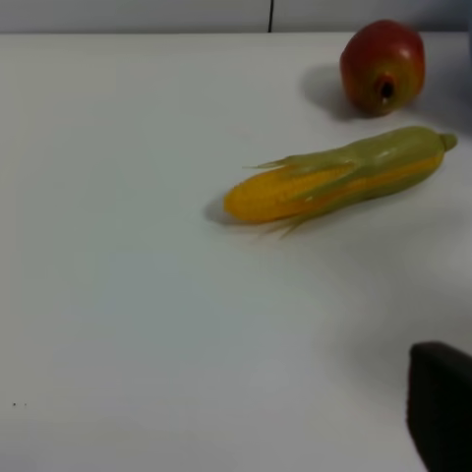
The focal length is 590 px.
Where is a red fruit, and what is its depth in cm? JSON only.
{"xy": [383, 61], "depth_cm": 46.7}
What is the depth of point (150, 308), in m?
0.393
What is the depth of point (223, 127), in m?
0.514
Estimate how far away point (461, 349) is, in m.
0.369
